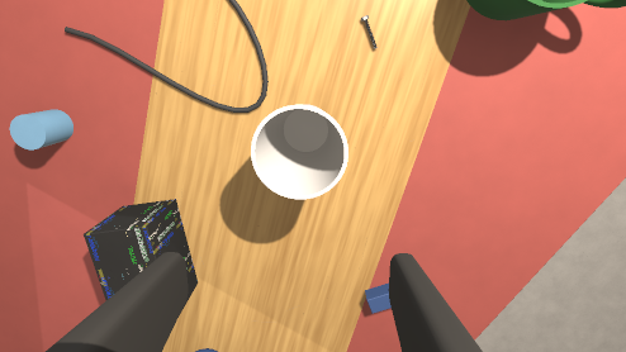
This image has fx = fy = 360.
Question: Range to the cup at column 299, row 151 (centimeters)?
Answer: 35.1 centimeters.

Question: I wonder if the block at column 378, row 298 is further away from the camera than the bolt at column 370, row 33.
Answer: Yes.

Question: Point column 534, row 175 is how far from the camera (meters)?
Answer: 0.356 meters.

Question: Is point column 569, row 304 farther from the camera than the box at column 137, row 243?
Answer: Yes.

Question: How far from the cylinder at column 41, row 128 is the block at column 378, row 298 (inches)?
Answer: 14.1 inches.

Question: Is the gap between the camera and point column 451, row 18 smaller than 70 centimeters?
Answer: Yes.

